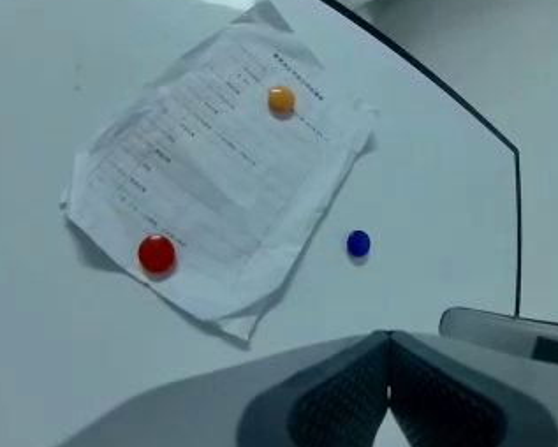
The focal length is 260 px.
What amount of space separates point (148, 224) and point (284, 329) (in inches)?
5.97

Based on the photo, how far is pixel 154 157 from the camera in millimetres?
240

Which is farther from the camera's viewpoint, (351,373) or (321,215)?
(321,215)

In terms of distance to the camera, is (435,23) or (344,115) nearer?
(344,115)

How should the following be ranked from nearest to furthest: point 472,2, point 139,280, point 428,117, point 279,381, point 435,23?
1. point 279,381
2. point 139,280
3. point 428,117
4. point 472,2
5. point 435,23

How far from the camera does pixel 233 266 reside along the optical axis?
0.25 meters

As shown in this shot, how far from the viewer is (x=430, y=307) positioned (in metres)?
0.31

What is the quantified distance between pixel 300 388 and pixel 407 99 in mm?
403

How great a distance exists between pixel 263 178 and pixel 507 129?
0.90 m

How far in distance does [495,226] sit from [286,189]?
399 millimetres

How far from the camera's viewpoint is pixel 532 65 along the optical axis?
22.33 inches

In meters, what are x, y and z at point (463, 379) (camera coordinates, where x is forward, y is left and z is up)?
(0.058, -0.049, -0.048)

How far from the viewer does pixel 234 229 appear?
0.25 meters

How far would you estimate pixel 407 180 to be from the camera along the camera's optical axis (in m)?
0.32

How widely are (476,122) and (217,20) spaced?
1.568 ft

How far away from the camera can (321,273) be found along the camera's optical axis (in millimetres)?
273

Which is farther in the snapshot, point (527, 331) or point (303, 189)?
point (303, 189)

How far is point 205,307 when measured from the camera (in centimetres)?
23.5

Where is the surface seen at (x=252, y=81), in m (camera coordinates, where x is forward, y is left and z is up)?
(0.273, 0.036, 0.149)

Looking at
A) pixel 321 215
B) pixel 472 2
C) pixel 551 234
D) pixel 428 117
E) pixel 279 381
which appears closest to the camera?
pixel 279 381

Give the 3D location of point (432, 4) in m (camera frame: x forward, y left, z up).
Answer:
(1.142, -0.832, 1.391)

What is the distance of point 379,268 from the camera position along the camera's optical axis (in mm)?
294

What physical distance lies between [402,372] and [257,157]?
22.6cm
